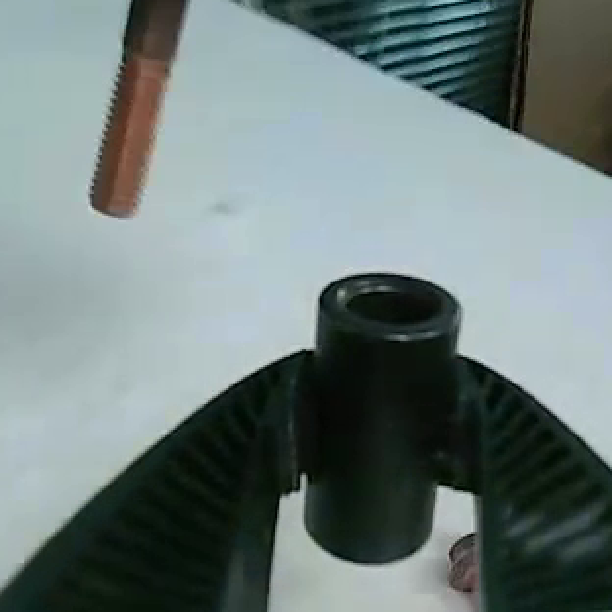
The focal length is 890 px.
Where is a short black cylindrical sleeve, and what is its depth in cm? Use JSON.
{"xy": [385, 448], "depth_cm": 12.3}
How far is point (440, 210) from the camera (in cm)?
44.1
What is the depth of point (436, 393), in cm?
12.3
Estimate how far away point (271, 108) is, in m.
0.514
